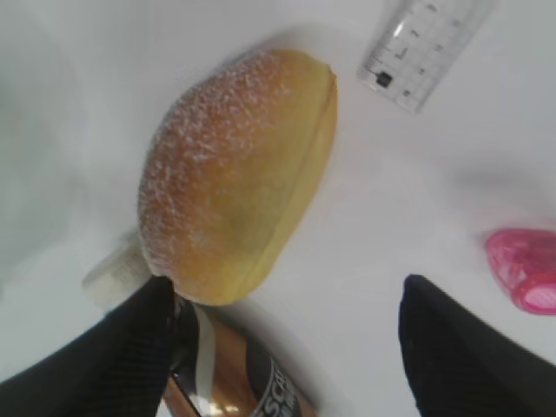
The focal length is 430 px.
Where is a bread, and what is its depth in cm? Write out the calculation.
Pixel: (235, 174)
Edge pixels: (158, 130), (305, 207)
Span in pixels = sqrt((305 - 158)^2 + (207 - 130)^2) = 166 px
Actual span: about 5.8 cm
Depth = focal length * actual span / span in pixels = 430 * 5.8 / 166 = 15.0 cm
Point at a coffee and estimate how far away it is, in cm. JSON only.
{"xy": [235, 374], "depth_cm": 21.1}
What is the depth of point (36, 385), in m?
0.07
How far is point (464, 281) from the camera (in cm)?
20.8
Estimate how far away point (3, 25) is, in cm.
19.4
